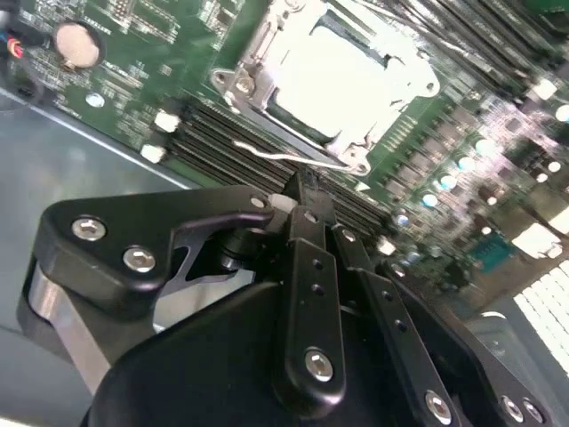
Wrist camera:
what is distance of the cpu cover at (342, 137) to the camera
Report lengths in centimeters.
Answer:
19.1
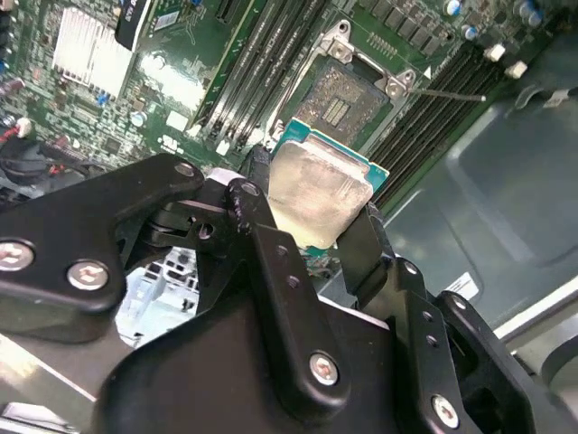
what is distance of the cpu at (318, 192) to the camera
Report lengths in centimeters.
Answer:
14.3
